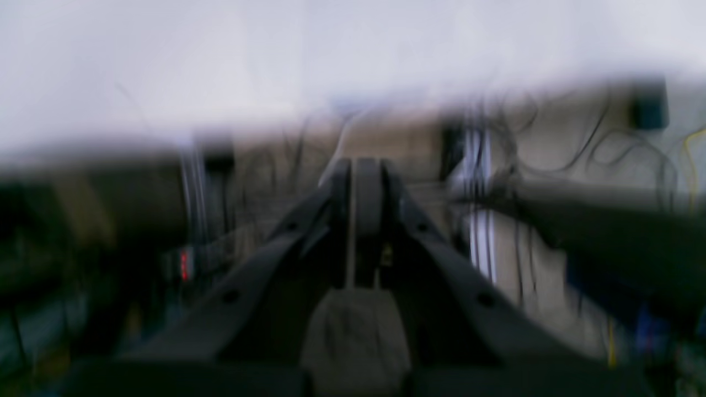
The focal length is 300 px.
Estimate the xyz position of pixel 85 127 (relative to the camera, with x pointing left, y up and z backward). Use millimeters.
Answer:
(143, 39, -155)

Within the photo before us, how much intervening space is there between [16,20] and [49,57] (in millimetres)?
34

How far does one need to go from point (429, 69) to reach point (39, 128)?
21.1cm

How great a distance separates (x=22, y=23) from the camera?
6.14 inches

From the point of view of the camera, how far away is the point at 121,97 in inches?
5.86

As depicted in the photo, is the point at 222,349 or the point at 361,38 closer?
the point at 222,349

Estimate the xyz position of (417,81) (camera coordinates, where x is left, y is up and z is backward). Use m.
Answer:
(-0.026, 0.054, -0.134)

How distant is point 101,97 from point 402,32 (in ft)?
0.499

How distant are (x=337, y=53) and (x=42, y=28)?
16.1 centimetres

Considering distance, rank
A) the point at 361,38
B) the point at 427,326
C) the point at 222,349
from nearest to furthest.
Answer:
the point at 222,349, the point at 427,326, the point at 361,38

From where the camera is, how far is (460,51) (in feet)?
0.454

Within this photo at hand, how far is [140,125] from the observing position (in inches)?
5.85

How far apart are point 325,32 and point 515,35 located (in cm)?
9.1

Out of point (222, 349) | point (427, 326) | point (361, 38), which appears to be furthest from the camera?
point (361, 38)

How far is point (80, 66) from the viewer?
152mm

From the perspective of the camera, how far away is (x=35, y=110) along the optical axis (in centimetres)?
16.2

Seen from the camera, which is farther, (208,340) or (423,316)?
(423,316)

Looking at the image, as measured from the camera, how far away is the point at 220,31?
0.446 feet

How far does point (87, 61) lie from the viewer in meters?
0.151

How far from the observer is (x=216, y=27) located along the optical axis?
136 millimetres

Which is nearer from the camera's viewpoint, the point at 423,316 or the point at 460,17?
the point at 423,316

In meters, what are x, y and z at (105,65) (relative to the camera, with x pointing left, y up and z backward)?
(0.128, 0.069, -0.149)

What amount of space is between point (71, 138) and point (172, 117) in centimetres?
6.5
